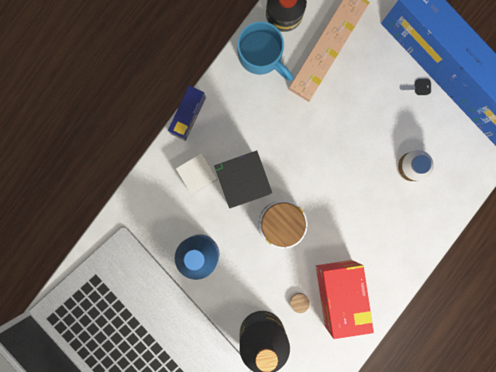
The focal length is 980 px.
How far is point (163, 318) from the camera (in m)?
1.637
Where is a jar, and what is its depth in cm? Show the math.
Pixel: (282, 224)
Opposite edges: (258, 224), (306, 224)
Size in the image = 306 - 258 = 48 px
Real size ≈ 7.6 cm
Depth = focal length * real size / size in the image = 980 * 7.6 / 48 = 155.2 cm
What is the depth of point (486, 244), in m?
2.400
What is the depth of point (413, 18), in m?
1.485
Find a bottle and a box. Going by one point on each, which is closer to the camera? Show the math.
Bottle: pixel (197, 256), depth ≈ 145.5 cm
Box: pixel (328, 48), depth ≈ 162.6 cm
Comparison: 145.5 < 162.6
Closer to the camera: bottle
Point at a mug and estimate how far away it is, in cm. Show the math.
Pixel: (262, 49)
Opposite edges: (254, 22), (267, 73)
Size in the image = sqrt((267 - 254)^2 + (73 - 22)^2) = 53 px
Real size ≈ 8.9 cm
Depth = focal length * real size / size in the image = 980 * 8.9 / 53 = 164.6 cm
